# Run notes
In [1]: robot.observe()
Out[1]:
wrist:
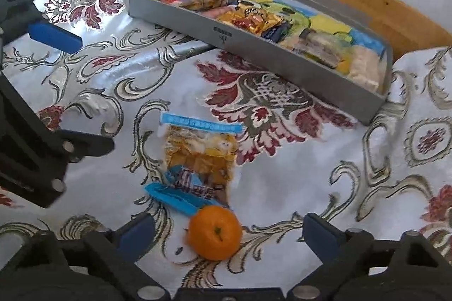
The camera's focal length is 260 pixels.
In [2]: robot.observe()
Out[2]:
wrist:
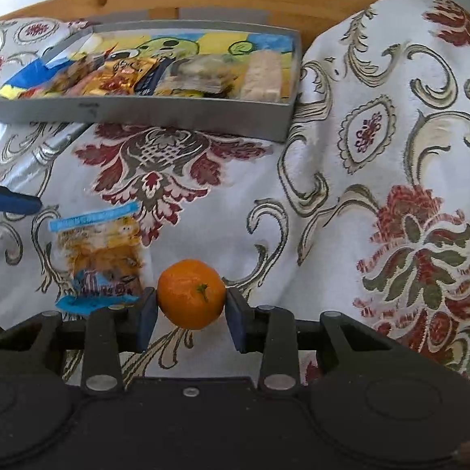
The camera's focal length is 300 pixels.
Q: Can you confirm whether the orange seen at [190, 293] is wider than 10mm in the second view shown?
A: yes
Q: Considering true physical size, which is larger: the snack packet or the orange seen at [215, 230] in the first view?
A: the snack packet
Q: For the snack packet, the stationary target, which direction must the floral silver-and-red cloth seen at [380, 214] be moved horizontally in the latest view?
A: left
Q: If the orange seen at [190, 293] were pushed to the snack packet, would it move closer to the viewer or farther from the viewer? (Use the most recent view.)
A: farther
